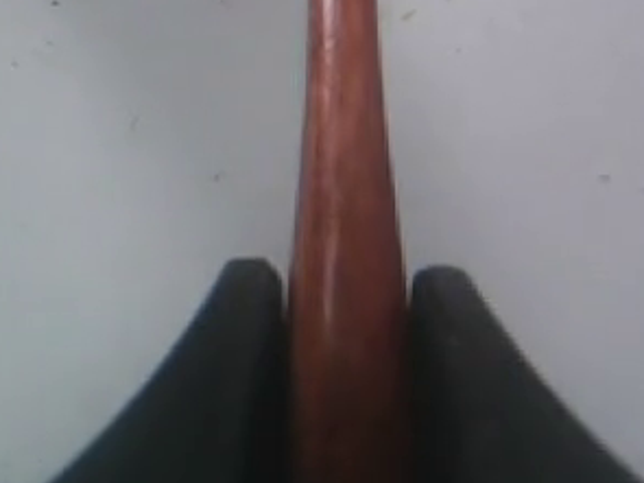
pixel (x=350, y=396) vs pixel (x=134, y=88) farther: pixel (x=134, y=88)
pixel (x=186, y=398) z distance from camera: 9.1 cm
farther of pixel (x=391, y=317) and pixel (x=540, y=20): pixel (x=540, y=20)
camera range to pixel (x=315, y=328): 11.0 cm
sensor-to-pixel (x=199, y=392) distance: 9.2 cm
